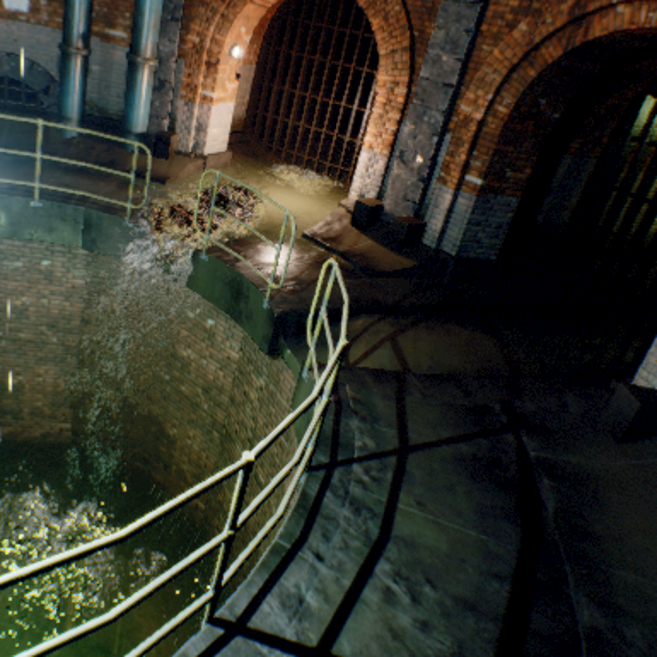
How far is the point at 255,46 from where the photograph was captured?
11978mm

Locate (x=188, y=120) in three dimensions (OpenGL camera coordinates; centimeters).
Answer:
(-286, 424, -1034)

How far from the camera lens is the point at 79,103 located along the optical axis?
381 inches

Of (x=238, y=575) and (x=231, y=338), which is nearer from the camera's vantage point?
(x=231, y=338)

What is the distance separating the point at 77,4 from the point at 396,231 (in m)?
7.05

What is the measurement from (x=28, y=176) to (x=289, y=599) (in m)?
7.92

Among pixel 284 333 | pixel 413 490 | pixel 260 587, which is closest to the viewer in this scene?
pixel 260 587

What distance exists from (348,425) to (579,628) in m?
2.10

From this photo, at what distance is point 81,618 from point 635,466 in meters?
12.3

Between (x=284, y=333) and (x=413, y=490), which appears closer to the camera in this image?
(x=413, y=490)

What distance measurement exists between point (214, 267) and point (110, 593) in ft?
28.2

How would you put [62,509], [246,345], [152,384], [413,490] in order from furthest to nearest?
[62,509]
[152,384]
[246,345]
[413,490]

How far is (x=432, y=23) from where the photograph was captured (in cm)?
825

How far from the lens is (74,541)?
466 inches

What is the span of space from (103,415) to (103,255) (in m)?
3.23

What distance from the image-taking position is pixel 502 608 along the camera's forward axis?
4092mm

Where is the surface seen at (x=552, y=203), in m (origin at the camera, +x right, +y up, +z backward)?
(3.96, 2.32, -10.12)

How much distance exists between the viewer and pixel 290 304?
23.2 ft

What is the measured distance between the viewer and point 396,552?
13.8 ft

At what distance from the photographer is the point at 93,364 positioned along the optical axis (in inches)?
379

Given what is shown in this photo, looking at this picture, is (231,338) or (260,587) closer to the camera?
(260,587)

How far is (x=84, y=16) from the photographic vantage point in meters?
8.89

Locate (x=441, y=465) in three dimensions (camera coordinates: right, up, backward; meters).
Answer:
(0.94, -1.13, -5.14)
